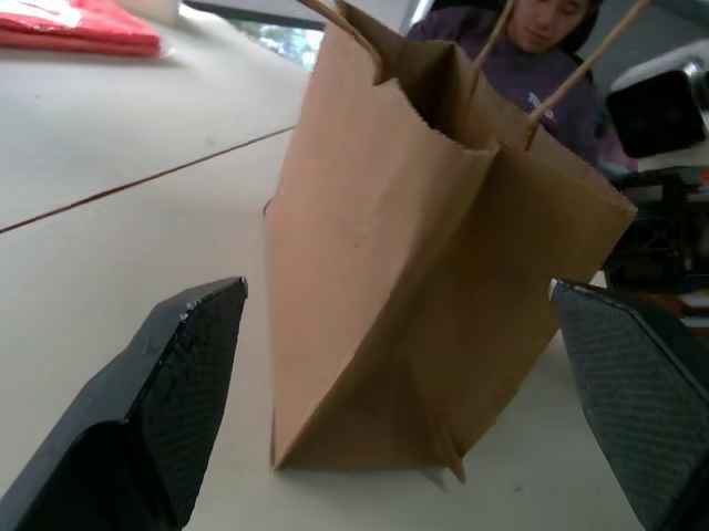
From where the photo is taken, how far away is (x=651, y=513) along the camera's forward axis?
2.61 inches

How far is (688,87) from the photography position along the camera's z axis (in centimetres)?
20.6

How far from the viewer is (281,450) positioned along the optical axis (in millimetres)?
171

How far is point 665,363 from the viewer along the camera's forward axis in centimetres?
6.5

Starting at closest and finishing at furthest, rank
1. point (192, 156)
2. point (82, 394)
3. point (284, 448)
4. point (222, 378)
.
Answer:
point (82, 394), point (222, 378), point (284, 448), point (192, 156)

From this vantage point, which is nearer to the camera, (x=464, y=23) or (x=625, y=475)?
(x=625, y=475)

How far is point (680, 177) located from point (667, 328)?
0.174 m

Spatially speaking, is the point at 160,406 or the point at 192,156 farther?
the point at 192,156

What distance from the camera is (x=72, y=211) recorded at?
249 mm

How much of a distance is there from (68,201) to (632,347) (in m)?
0.287

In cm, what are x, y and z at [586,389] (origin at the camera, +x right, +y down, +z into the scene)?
(4.7, 2.5, 8.7)

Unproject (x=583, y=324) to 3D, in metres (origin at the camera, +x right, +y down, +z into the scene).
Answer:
(0.047, 0.012, 0.089)

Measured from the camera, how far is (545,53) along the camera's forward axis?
1.039 metres

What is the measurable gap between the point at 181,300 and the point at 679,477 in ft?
0.272

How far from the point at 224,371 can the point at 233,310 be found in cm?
1.3

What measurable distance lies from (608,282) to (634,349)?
0.192 metres

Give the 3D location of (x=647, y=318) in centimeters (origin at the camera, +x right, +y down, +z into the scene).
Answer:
(4.8, 0.9, 7.2)

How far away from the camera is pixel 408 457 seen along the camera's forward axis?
0.639 feet

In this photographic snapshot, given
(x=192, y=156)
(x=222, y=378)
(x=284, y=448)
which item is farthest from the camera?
(x=192, y=156)

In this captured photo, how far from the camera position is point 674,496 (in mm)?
63

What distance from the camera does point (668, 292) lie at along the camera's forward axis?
0.702 ft
